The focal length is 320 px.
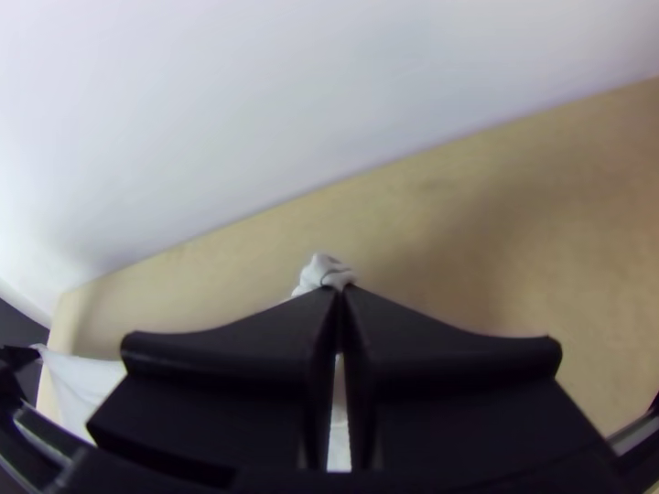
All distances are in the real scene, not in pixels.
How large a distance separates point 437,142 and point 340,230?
0.123 metres

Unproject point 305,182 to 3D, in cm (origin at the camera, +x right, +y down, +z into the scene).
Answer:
(-2.4, -6.4, 30.7)

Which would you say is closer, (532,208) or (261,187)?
(532,208)

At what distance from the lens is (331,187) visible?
0.904 feet

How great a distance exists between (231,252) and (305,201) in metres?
0.089

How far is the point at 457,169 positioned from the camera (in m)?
0.217

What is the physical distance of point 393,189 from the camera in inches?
9.40

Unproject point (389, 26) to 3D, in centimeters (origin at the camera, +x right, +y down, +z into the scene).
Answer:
(4.2, -15.6, 18.0)

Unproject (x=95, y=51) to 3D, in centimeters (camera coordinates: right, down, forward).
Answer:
(-20.7, -15.9, 17.4)

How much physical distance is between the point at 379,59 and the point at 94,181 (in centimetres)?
34.9

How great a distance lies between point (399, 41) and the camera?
190 mm

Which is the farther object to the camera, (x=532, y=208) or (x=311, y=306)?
(x=532, y=208)

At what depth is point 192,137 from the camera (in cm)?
26.3

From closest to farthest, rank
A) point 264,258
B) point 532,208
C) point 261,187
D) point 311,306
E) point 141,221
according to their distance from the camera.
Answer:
point 311,306
point 532,208
point 264,258
point 261,187
point 141,221

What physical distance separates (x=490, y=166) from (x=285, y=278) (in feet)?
0.585

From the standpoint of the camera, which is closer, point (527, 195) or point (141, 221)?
point (527, 195)

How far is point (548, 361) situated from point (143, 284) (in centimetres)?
42.5

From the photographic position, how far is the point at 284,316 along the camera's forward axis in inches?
2.73

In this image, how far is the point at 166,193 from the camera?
322mm

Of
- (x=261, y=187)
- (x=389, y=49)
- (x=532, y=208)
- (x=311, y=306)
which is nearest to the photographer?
(x=311, y=306)

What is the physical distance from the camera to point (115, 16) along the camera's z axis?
6.05 inches

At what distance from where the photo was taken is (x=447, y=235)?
7.73 inches

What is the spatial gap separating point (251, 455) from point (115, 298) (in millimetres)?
471
